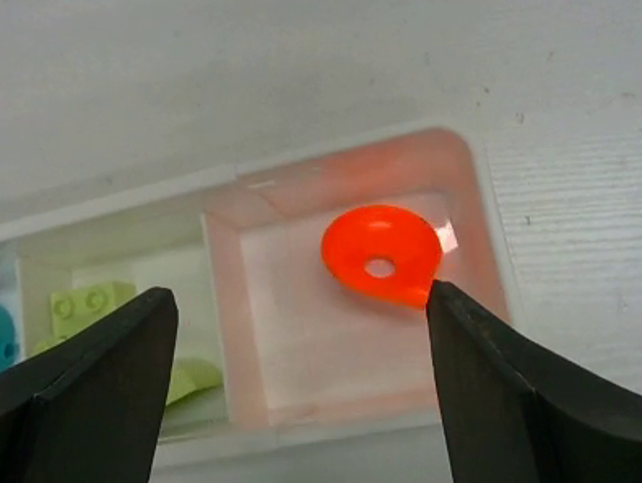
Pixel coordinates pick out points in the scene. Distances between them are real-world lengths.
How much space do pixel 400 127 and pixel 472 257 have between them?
0.222 feet

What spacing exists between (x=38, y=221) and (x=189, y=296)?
0.239 ft

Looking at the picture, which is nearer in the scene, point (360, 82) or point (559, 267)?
point (559, 267)

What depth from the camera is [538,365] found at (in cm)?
9.5

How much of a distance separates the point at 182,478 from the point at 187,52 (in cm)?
19.8

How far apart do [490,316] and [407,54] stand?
0.630 ft

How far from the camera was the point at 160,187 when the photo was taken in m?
0.236

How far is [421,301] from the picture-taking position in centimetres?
25.1

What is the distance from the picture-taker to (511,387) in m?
0.087

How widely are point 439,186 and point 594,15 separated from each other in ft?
0.328

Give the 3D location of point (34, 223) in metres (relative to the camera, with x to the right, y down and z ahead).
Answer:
(-0.110, -0.007, 0.247)

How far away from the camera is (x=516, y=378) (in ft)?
0.297

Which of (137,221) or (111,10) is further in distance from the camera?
(111,10)

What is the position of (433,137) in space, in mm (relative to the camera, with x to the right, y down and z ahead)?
(39, -36, 222)

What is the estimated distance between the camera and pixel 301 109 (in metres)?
0.294

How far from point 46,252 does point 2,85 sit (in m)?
0.124

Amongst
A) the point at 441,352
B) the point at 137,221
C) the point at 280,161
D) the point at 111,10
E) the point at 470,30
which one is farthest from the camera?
the point at 111,10

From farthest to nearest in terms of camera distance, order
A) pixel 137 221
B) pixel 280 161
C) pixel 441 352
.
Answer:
pixel 137 221 → pixel 280 161 → pixel 441 352

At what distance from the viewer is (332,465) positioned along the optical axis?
0.267 meters

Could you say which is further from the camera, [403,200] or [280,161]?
[403,200]

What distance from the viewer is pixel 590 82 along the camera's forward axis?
0.265 meters

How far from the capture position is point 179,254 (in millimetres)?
292

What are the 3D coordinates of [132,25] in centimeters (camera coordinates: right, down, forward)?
(-9.6, -11.1, 32.4)
